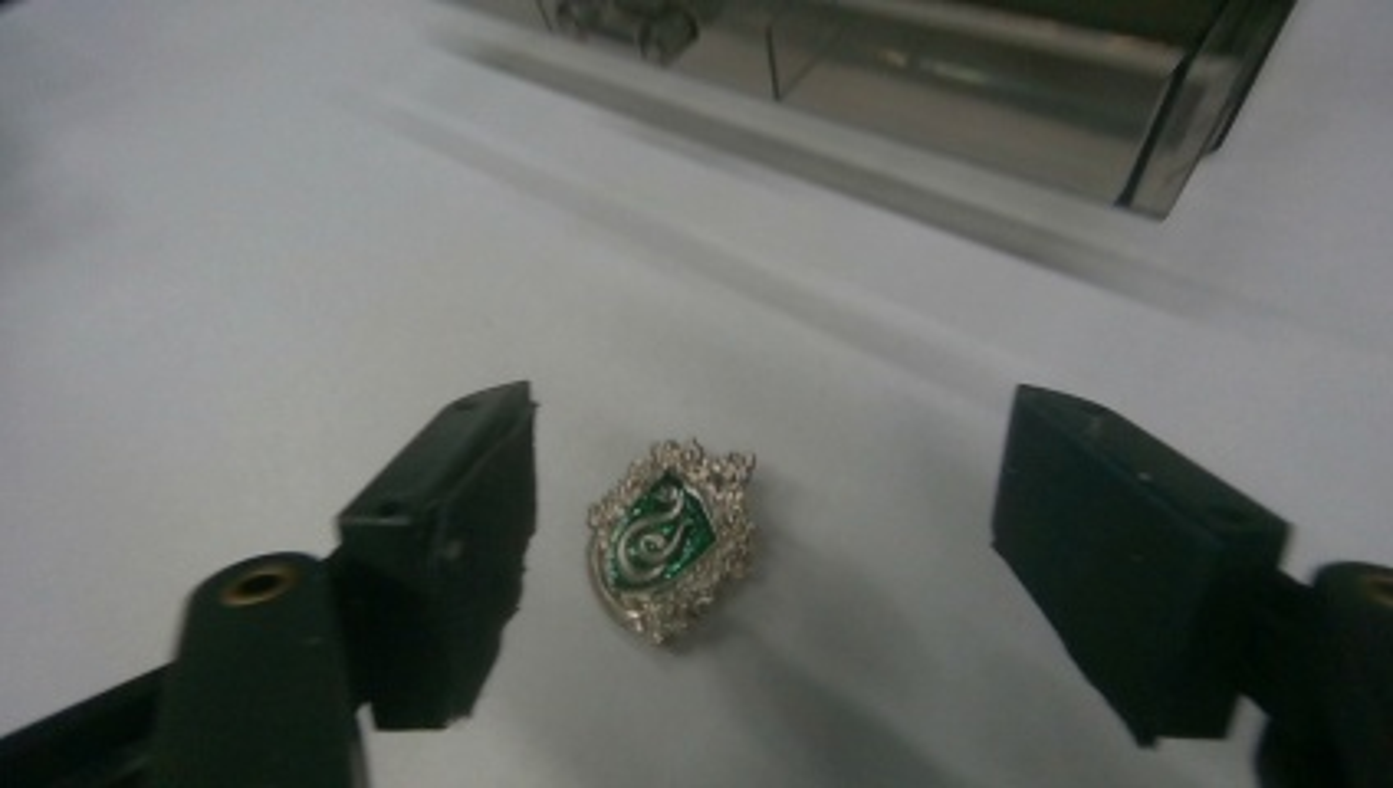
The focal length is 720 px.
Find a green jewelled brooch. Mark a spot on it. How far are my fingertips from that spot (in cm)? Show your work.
Where the fingertips would meet: pixel (751, 435), depth ≈ 11.2 cm
Green jewelled brooch: pixel (668, 520), depth ≈ 13.2 cm
Ahead = object depth − fingertip depth = 13.2 − 11.2 = 2.0 cm
Right of the fingertips ≈ -1.4 cm
Down from the fingertips ≈ 1.7 cm
Distance = √(ahead² + right² + down²) = √(2.0² + (-1.4)² + 1.7²) = 3.0 cm
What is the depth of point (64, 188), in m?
0.251
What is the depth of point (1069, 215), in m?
0.171
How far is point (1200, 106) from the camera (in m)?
0.105
